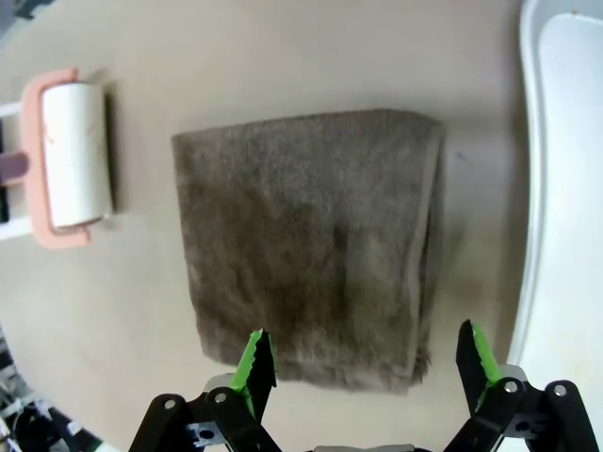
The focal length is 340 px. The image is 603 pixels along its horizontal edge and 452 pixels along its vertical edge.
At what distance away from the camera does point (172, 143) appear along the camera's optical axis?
20.8 cm

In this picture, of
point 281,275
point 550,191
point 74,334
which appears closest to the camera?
point 550,191

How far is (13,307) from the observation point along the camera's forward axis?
407mm

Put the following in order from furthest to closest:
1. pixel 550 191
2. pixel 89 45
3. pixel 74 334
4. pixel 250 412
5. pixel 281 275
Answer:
pixel 74 334
pixel 89 45
pixel 281 275
pixel 550 191
pixel 250 412

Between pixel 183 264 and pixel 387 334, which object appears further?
pixel 183 264

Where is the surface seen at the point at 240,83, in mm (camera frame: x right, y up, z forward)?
(-34, 94, 195)

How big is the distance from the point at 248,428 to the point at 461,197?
0.149 metres

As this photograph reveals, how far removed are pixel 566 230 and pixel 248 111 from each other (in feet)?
0.643

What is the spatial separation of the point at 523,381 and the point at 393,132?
122 millimetres

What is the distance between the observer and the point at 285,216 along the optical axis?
19.0 centimetres

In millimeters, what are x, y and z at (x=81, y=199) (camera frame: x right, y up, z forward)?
(-153, 27, 212)

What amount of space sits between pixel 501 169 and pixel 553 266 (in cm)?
6.2

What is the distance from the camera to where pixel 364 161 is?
0.546 ft

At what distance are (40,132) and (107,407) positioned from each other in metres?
0.335

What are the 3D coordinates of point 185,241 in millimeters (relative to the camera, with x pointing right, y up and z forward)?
(-74, -3, 221)

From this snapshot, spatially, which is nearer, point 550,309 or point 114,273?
point 550,309

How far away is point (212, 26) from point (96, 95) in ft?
0.339

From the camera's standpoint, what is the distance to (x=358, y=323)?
18.4cm

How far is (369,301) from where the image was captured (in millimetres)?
179

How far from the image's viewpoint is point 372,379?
0.601 feet

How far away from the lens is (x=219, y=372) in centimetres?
25.2

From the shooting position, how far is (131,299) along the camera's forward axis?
27.2 centimetres

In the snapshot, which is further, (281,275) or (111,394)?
(111,394)
